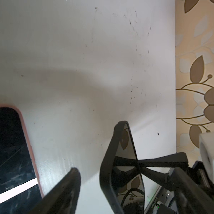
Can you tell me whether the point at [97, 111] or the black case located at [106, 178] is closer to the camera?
The black case located at [106, 178]
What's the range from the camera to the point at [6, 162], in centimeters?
13.8 cm
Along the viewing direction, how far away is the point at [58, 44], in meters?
0.174 m
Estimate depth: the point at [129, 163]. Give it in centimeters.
14.1 cm
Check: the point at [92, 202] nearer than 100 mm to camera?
No
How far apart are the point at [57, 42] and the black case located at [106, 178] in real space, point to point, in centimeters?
16.7 cm
